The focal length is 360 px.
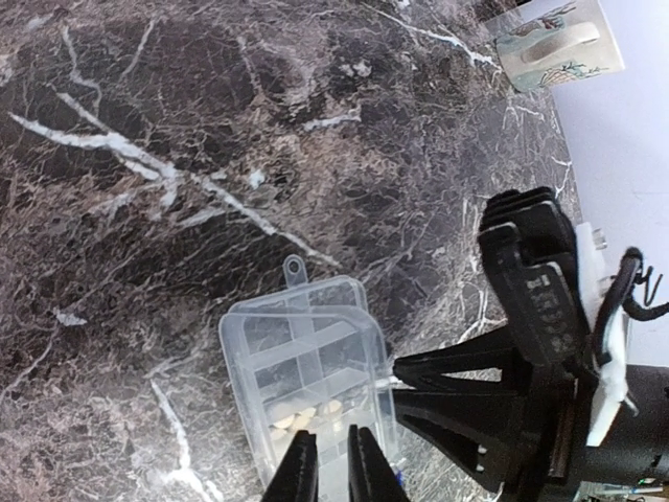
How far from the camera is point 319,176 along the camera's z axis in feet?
0.60

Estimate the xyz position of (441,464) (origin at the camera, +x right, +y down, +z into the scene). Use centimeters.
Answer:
(8.9, 16.3, 23.3)

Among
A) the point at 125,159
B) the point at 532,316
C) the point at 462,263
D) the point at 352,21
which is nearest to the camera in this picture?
the point at 532,316

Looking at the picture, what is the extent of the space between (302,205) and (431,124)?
13.2 cm

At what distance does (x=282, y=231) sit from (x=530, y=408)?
132 millimetres

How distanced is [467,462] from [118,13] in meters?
0.27

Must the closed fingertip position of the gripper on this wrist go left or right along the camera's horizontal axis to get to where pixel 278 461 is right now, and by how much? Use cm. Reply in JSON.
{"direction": "left", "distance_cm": 2.5}

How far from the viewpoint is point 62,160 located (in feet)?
0.36

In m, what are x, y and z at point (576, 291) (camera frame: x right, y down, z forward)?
(0.068, 0.011, 0.081)

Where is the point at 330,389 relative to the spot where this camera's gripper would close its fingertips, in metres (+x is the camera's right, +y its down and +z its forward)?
(0.000, 0.016, 0.082)

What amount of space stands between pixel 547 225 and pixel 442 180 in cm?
16.9

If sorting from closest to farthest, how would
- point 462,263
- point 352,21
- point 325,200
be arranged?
point 325,200
point 352,21
point 462,263

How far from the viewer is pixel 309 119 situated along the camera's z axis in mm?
181

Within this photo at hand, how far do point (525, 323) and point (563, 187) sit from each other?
46.1 centimetres

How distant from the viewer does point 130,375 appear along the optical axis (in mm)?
122

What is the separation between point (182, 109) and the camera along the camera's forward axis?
0.462ft

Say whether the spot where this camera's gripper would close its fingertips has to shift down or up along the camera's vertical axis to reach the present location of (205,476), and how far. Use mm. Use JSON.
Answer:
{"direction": "down", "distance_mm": 47}

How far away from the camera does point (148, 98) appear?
0.433 ft

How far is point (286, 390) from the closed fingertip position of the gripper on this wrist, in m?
0.07

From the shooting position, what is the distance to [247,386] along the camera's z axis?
0.492 ft

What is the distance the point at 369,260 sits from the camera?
198 mm

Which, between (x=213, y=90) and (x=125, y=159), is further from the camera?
(x=213, y=90)

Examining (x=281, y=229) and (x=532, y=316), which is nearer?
(x=532, y=316)

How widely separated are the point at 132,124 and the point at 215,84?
1.76 inches

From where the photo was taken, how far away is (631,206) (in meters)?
0.46

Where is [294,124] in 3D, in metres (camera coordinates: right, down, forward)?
(-0.016, -0.065, 0.175)

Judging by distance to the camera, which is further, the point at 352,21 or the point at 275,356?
the point at 352,21
